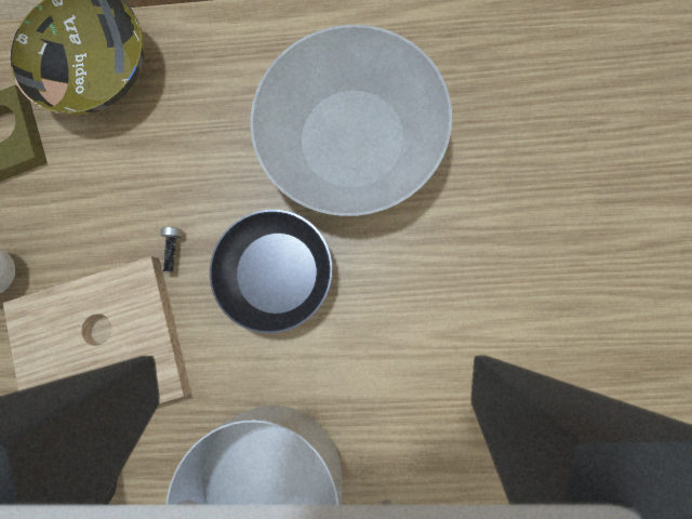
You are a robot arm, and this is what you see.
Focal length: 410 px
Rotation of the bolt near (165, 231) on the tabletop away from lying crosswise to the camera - 89 degrees
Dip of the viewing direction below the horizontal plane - 82 degrees
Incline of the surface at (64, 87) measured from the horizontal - 36 degrees
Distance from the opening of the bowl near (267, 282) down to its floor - 19 millimeters
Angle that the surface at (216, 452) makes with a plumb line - 89 degrees
